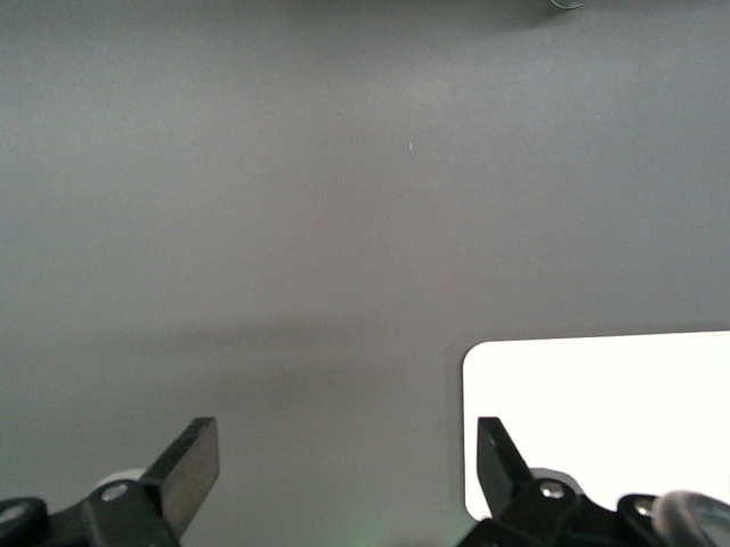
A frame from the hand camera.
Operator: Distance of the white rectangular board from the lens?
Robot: 577 mm.
